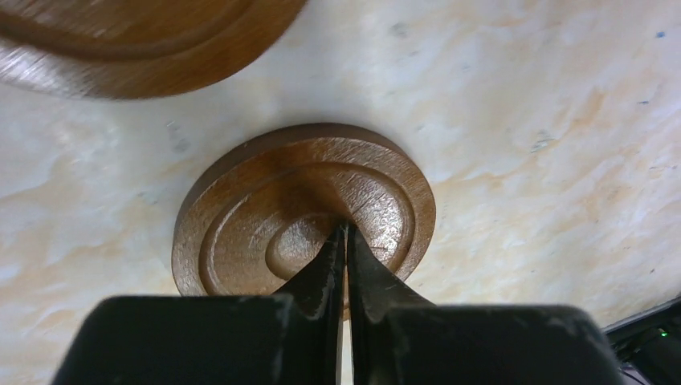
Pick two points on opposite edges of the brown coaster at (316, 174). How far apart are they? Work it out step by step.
Actual size ≈ 9.8 cm
Edges: (178, 221), (431, 193)
Apparent size = √((431 − 178)² + (221 − 193)²) = 255 px
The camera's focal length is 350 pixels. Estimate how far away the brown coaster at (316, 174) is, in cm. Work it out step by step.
Depth = focal length × actual size ÷ apparent size = 350 × 9.8 ÷ 255 = 13.5 cm
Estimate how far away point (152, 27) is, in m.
0.084
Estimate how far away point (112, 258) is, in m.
0.128
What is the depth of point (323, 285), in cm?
8.7
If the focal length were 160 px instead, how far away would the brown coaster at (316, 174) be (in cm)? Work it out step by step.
Depth = focal length × actual size ÷ apparent size = 160 × 9.8 ÷ 255 = 6.1 cm
